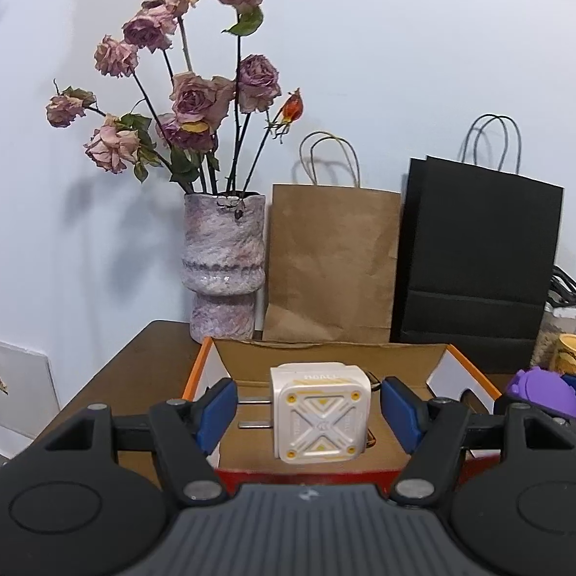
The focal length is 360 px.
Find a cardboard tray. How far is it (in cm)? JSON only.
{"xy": [458, 377], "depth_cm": 43.9}
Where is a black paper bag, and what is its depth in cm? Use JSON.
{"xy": [480, 271], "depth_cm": 51.4}
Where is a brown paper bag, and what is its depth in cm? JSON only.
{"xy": [332, 266], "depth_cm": 56.6}
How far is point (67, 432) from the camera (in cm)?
7.4
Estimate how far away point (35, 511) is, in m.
0.041
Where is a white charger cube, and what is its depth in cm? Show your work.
Pixel: (320, 420)
Edge pixels: (272, 415), (369, 410)
Apparent size = √((369 - 272)² + (415 - 410)²) = 97 px
Real size ≈ 3.9 cm
Depth = focal length · real size / apparent size = 360 · 3.9 / 97 = 14.5 cm
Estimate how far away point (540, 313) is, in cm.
52.3
